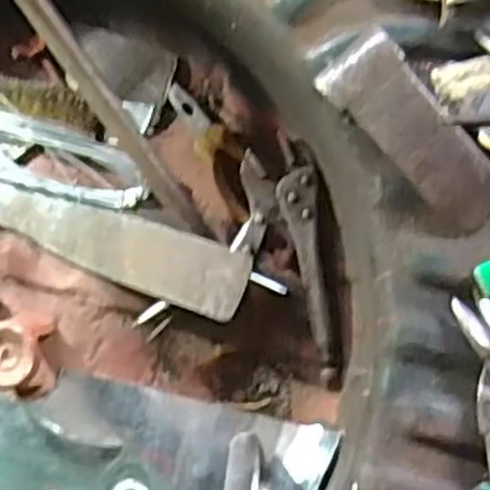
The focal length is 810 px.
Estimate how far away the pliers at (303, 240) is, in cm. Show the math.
Edges: (278, 137), (337, 370)
Actual span across the view ≈ 20.9 cm
Span in the image = √((337 - 278)² + (370 - 137)²) = 240 px
Distance = focal length × actual span / span in the image = 810 × 20.9 / 240 = 70.5 cm
